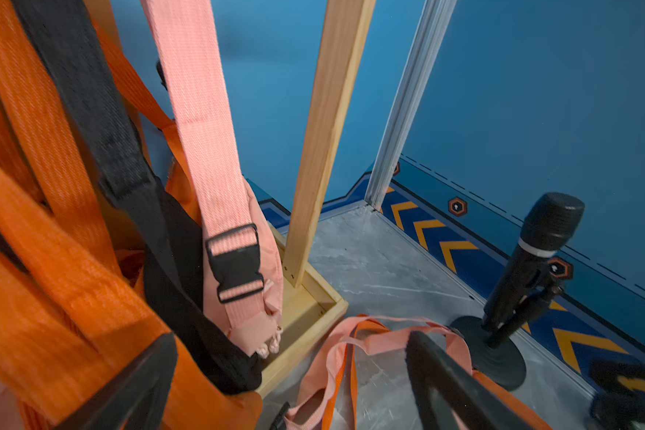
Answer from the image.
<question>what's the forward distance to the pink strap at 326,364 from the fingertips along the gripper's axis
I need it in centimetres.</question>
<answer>15.0 centimetres more.</answer>
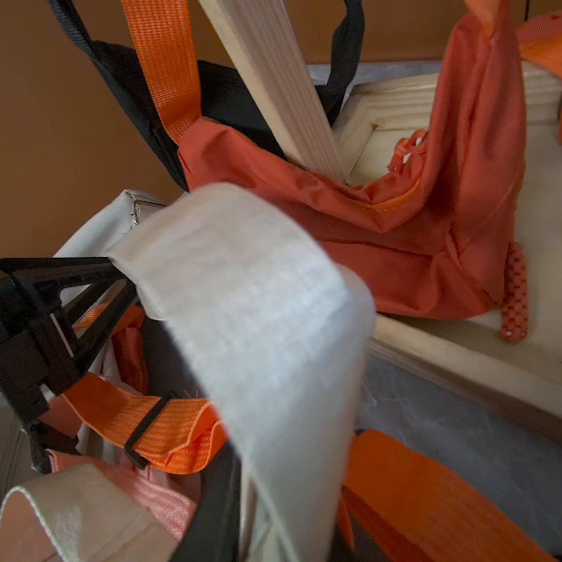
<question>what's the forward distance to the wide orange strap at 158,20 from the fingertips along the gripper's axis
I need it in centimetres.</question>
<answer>17.0 centimetres more.</answer>
